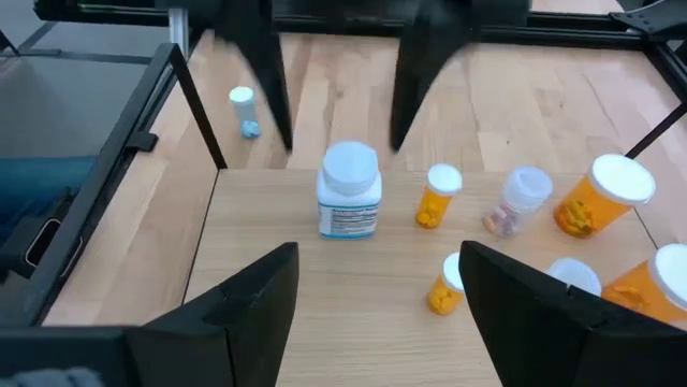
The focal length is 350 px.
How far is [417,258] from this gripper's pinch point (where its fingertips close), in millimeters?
195

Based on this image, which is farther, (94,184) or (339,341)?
(339,341)

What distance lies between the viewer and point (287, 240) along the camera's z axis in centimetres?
30.2

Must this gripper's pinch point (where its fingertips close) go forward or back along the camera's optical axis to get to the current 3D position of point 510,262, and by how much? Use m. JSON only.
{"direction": "back", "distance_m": 0.022}

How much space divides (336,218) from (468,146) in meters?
0.240

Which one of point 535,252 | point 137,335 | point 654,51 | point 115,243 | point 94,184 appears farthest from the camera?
point 654,51

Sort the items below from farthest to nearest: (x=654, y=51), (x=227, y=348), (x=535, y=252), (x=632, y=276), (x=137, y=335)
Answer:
(x=654, y=51) → (x=535, y=252) → (x=632, y=276) → (x=227, y=348) → (x=137, y=335)

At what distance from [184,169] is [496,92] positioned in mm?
431

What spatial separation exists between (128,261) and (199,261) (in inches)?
4.02

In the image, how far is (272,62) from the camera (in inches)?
7.04

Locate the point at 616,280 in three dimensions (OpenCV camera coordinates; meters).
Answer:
(0.211, 0.065, 0.267)

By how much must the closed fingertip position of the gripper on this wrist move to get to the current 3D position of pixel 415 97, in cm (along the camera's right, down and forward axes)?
(3.0, -7.5, 9.0)

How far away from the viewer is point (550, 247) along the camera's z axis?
303mm

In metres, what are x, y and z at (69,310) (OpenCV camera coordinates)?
(-0.248, 0.102, 0.308)

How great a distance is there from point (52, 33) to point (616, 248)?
115.33 inches

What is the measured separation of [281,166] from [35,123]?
1.915m

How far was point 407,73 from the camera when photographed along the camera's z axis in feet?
0.661

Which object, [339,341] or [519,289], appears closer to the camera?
[519,289]

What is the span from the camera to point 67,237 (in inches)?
5.99

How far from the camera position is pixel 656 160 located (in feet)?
1.395

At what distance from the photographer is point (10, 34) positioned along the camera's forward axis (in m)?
2.078

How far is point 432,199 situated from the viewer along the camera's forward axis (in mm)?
279

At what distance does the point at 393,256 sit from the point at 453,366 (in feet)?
0.305

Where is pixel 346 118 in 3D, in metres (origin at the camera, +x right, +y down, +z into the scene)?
(0.001, -0.102, 0.458)

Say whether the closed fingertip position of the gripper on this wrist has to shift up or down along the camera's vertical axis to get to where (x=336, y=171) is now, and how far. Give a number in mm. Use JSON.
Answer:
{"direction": "up", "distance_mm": 35}

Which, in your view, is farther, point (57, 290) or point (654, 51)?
point (654, 51)

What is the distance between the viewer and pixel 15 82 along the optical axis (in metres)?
1.834
